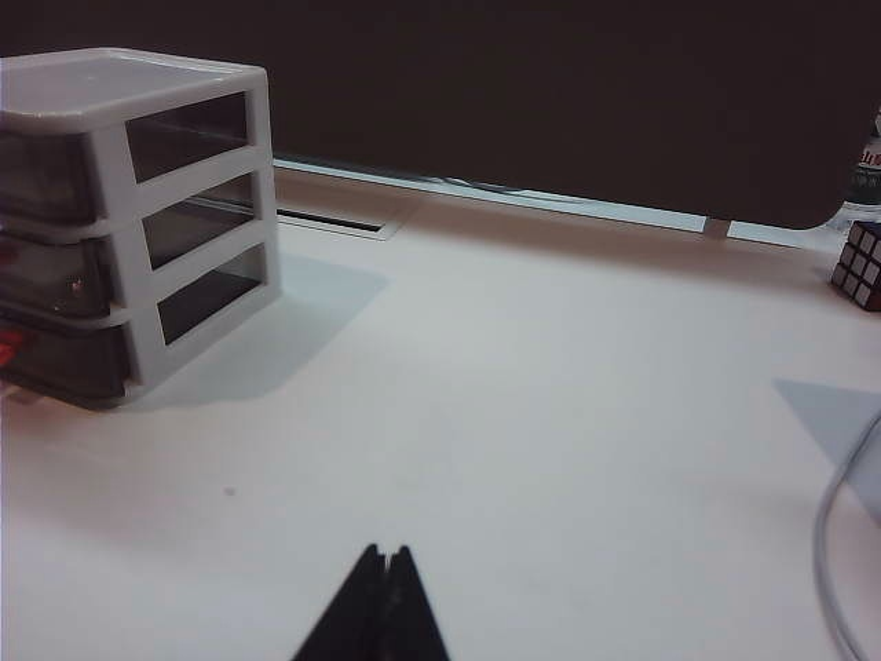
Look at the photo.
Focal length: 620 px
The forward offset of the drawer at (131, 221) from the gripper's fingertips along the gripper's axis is 23.2 cm.
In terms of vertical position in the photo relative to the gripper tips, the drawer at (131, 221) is further up.
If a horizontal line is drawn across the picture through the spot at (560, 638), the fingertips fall above it.
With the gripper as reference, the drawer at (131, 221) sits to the left.
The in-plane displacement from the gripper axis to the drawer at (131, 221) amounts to 15.5 cm to the left and 3.7 cm down.
